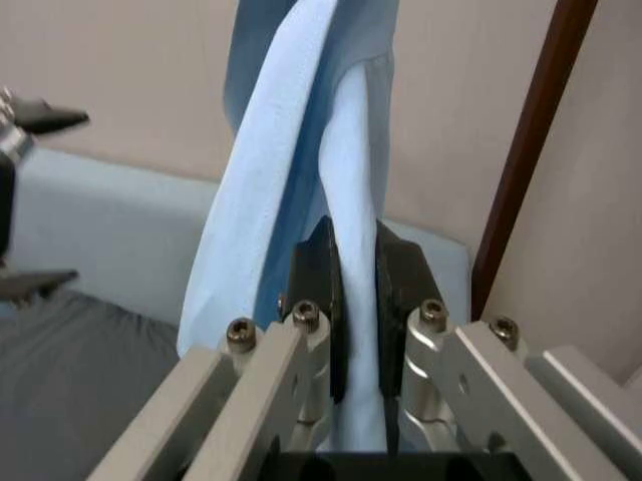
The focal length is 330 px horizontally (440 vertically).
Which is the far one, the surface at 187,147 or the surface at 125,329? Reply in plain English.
The surface at 125,329 is deeper.
